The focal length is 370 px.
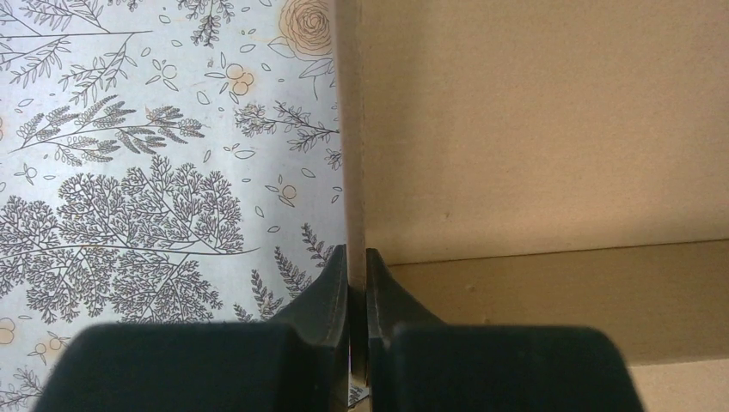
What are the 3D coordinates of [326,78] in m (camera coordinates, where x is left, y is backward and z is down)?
(0.022, -0.196, -0.070)

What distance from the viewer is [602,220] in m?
0.169

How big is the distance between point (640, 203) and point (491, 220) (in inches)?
2.72

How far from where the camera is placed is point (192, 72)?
0.200 m

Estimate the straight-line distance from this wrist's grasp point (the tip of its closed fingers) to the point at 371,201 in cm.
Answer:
2.7

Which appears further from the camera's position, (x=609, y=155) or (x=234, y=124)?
(x=234, y=124)

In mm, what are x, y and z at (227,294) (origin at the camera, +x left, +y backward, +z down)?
(75, -198, 46)

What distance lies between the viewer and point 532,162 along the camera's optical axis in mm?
158

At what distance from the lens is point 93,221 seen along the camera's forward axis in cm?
20.3

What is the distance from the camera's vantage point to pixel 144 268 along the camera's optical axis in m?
0.201

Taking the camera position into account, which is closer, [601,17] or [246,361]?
[246,361]

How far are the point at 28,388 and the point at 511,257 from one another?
26.9 centimetres

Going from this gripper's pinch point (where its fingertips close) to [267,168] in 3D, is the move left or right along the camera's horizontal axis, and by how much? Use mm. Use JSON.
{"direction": "left", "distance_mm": 51}

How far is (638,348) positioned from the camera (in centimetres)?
13.2

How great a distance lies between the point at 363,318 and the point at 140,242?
160 mm

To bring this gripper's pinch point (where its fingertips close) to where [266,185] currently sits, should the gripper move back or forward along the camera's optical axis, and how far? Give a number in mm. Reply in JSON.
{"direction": "forward", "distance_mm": 48}

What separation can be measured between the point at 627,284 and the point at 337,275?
128 millimetres

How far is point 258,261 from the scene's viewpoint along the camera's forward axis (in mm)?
198

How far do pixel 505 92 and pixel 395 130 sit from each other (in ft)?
0.152

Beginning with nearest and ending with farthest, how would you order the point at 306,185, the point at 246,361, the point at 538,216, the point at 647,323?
the point at 246,361 < the point at 647,323 < the point at 538,216 < the point at 306,185

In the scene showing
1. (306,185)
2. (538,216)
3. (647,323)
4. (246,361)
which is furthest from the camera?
(306,185)

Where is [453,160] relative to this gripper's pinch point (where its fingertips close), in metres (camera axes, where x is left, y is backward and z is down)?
(-0.039, -0.009, -0.040)

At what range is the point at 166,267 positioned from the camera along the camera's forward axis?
200mm

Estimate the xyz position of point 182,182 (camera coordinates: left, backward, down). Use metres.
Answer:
(0.100, -0.200, -0.015)

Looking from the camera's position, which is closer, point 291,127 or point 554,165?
point 554,165

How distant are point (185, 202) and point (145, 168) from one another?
0.030 meters

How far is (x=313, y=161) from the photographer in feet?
0.643
